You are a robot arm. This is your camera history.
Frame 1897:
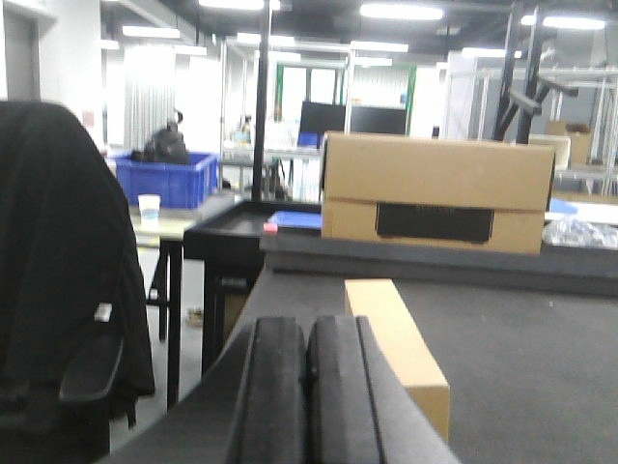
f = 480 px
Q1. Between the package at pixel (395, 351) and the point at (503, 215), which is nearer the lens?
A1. the package at pixel (395, 351)

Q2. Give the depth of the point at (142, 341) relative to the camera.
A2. 111.5 cm

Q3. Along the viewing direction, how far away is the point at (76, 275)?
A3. 100.5 cm

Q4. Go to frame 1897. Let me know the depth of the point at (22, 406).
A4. 101.2 cm

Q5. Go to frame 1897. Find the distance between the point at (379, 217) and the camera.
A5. 103.0 cm

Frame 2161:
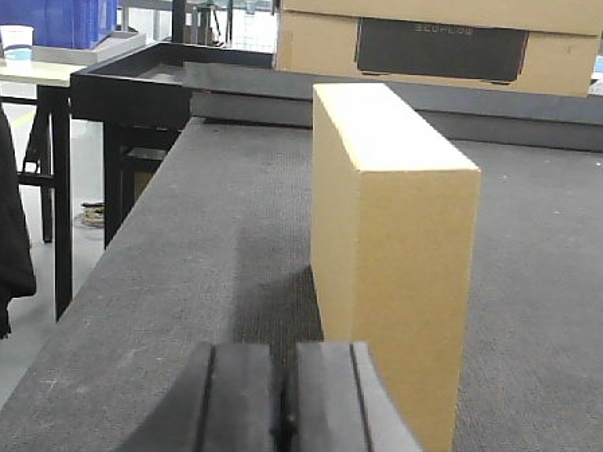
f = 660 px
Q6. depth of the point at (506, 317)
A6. 49.4 cm

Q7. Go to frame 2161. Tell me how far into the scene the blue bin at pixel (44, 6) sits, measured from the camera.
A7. 155.7 cm

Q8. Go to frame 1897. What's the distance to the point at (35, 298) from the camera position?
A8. 98.3 cm

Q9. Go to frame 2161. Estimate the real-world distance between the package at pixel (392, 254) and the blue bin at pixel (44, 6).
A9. 152.0 cm

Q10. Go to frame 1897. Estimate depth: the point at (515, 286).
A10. 100.4 cm

